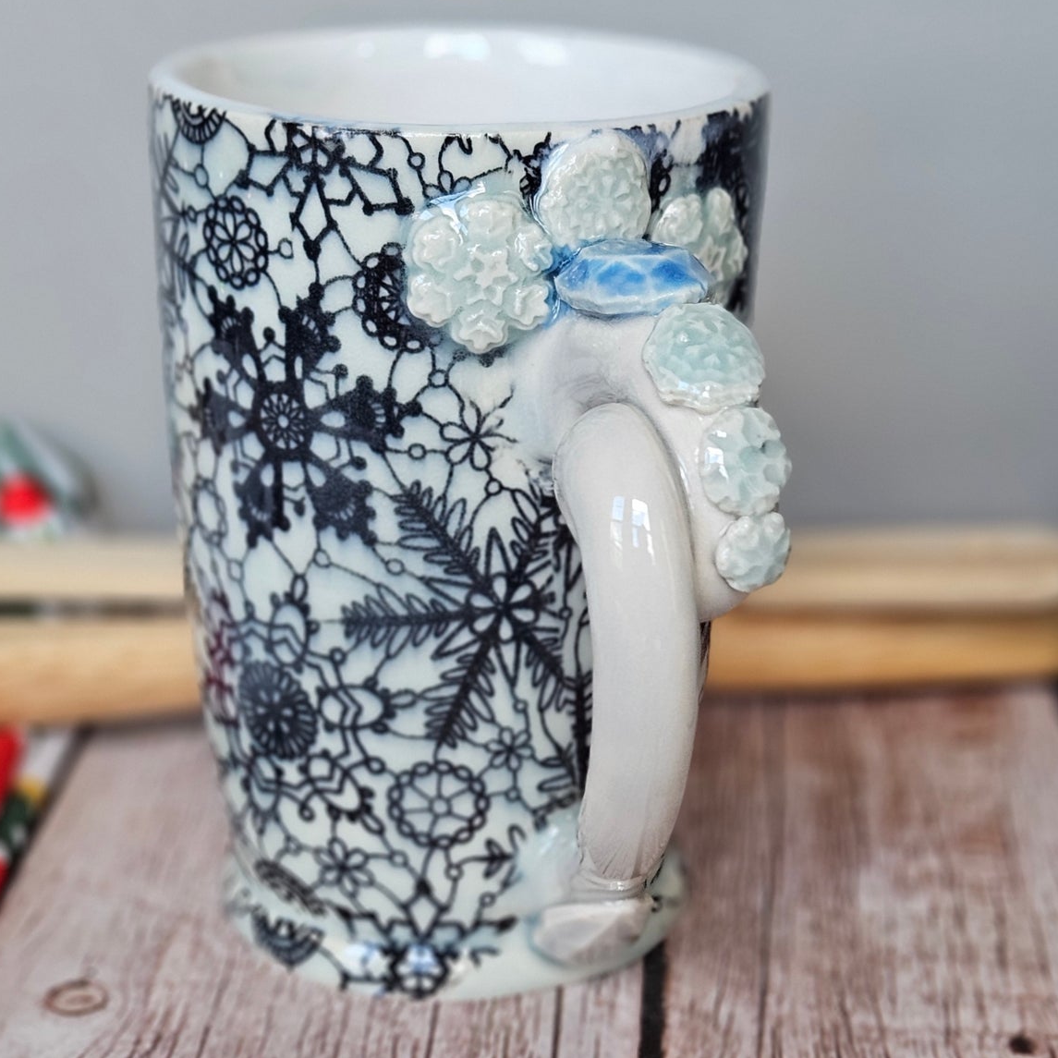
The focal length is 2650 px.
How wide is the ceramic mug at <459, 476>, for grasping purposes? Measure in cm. I'd estimate 8.3 cm.
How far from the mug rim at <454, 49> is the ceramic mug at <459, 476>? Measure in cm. 8.9 cm or so.
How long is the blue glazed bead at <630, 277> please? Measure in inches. Probably 0.8 in.
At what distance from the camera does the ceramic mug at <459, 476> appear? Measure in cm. I'd estimate 36.1 cm.
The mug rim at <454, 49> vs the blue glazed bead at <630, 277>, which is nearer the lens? The blue glazed bead is in front.
